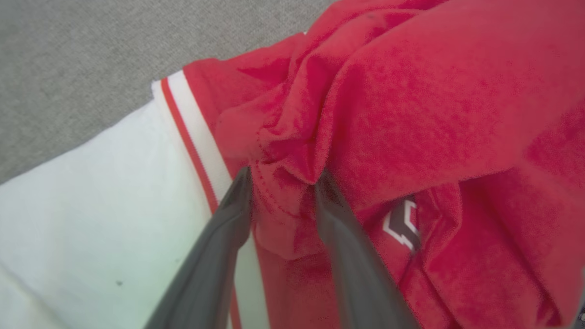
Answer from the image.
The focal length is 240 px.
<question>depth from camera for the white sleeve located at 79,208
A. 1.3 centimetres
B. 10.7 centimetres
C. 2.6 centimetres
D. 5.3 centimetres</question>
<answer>B</answer>
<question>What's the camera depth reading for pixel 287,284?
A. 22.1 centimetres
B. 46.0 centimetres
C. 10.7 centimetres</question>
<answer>C</answer>
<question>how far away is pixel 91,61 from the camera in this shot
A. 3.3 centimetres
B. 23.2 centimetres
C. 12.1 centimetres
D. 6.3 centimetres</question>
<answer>C</answer>
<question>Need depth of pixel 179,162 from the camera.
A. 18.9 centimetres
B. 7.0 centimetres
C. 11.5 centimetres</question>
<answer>C</answer>
